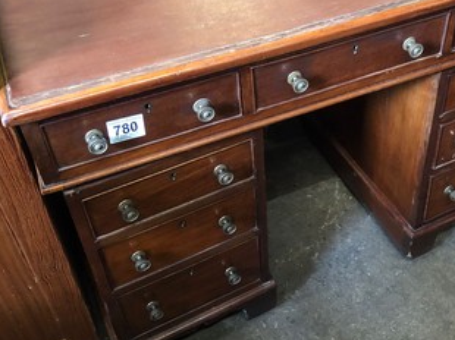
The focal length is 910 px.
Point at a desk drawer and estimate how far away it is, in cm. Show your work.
Location: (141, 120)
Endpoints: (49, 147), (238, 93)
Size in the image = sqrt((238 - 49)^2 + (147 - 93)^2) = 197 px
Physical size: about 32.9 cm
Distance = focal length * physical size / size in the image = 910 * 32.9 / 197 = 152.0 cm
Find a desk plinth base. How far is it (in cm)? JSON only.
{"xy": [188, 326], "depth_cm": 189.7}
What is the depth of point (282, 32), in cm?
153.8
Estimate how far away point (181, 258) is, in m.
1.78
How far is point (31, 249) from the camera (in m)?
1.68
